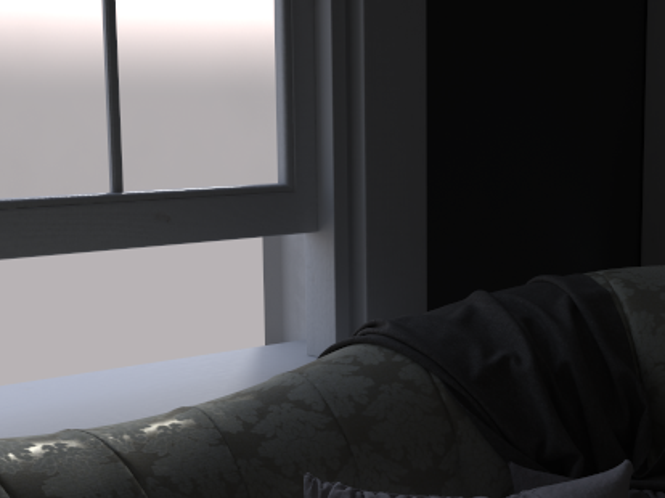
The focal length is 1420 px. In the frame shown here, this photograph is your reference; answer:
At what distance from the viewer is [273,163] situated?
9.75 feet

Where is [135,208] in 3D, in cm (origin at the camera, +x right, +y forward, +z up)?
(-37, 273, 8)

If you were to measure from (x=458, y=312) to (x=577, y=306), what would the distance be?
22cm

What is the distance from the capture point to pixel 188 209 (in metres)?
2.81

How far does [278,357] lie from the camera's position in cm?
306

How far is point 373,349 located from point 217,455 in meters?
0.42

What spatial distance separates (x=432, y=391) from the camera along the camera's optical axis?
8.04ft

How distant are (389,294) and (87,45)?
828mm

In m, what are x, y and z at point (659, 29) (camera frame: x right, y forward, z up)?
(0.86, 3.73, 0.57)

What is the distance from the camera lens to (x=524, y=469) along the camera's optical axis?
2.35 m

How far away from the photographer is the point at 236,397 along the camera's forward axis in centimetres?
238

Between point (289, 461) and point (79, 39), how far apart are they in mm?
909

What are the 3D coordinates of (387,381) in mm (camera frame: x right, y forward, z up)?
(96, 2448, -229)

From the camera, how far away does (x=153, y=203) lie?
9.05 feet

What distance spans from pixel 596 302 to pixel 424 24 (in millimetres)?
783

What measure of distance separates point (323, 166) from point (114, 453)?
1019mm

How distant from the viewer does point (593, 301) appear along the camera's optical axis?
2622mm

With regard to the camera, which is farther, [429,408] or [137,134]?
[137,134]

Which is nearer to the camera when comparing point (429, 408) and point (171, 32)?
point (429, 408)

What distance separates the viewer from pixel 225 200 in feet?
9.40
